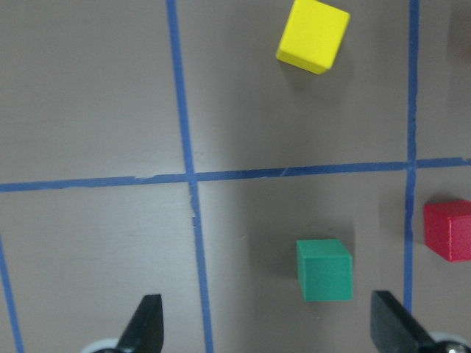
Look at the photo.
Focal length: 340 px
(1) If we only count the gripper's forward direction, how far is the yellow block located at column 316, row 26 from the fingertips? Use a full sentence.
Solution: To be level with the yellow block located at column 316, row 26, the gripper must still advance 15.9 centimetres.
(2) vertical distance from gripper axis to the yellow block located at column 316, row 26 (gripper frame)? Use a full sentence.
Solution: Relative to where the jaws point in the wrist view, the yellow block located at column 316, row 26 is 17.6 centimetres up.
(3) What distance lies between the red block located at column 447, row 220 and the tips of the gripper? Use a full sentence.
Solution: From the fingertips, the distance to the red block located at column 447, row 220 comes to 26.5 centimetres.
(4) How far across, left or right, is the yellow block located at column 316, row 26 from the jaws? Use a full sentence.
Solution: The left/right gap between the gripper fingers and the yellow block located at column 316, row 26 measures 5.8 centimetres to the right.
